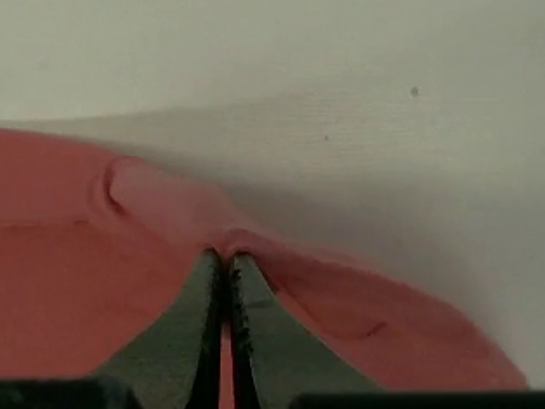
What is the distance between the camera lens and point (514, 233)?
376 mm

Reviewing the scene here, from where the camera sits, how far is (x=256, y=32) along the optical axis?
0.391 meters

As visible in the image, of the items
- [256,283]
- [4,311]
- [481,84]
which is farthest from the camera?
[4,311]

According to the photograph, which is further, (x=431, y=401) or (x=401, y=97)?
(x=401, y=97)

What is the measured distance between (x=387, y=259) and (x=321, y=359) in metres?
0.301

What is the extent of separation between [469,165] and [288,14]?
0.132 meters

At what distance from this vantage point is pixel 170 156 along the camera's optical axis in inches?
15.75

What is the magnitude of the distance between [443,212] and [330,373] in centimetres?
30.9

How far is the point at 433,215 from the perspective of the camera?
38.1cm

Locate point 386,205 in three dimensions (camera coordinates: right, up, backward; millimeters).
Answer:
(63, 0, -384)

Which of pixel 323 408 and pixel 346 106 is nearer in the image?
pixel 323 408

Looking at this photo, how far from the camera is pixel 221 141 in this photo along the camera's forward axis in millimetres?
396

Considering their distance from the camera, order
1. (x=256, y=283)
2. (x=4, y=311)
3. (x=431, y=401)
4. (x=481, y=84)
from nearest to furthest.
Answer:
(x=431, y=401) < (x=256, y=283) < (x=481, y=84) < (x=4, y=311)

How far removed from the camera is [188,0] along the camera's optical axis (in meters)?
0.396

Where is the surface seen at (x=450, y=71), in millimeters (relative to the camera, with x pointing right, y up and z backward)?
(97, 73, -377)

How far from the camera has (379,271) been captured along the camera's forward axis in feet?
1.262

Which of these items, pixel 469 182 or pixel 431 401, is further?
pixel 469 182

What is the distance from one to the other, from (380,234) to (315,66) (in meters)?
0.102

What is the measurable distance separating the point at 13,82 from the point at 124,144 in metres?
0.083

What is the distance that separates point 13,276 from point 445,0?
297mm

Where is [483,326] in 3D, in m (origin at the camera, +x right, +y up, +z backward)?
(0.114, -0.066, -0.379)

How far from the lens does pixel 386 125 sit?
38.3 centimetres

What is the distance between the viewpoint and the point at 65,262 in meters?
0.401
